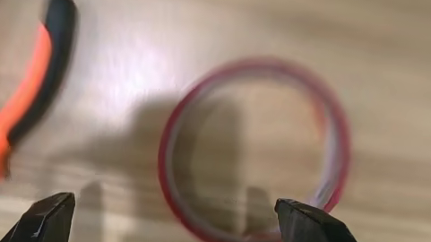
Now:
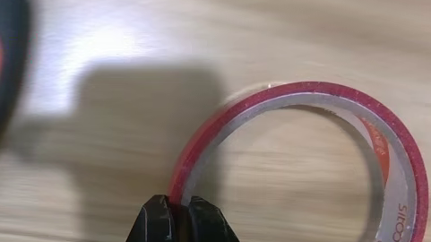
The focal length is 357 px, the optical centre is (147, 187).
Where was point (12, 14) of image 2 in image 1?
[62, 16]
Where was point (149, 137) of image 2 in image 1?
[156, 106]
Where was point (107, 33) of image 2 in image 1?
[128, 29]
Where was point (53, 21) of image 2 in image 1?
[90, 21]
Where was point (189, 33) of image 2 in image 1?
[188, 29]
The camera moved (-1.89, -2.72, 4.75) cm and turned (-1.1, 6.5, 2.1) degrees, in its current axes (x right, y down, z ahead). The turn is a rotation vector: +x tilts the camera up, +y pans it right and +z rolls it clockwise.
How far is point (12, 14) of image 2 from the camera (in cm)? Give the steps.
Match in image 1: (62, 16)
Lens distortion: small
With the camera's turn undone = (62, 16) rotated by (1.1, -6.5, -2.1) degrees = (10, 5)
Disparity in y = 5 - 14 = -9 px, too small to triangulate
Estimated depth: about 11.6 cm
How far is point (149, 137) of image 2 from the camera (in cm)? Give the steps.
Match in image 1: (156, 106)
Lens distortion: small
With the camera's turn undone = (156, 106) rotated by (1.1, -6.5, -2.1) degrees = (112, 99)
Disparity in y = 99 - 137 = -38 px
Pixels from centre = 99 - 187 = -88 px
Depth = (focal length * move down - pixels from centre * move ahead) / disparity = (357 * (-2.72) - (-88) * 4.75) / (-38) = (-971.04 - (-418)) / (-38) = -553.04 / (-38) = 14.6 cm
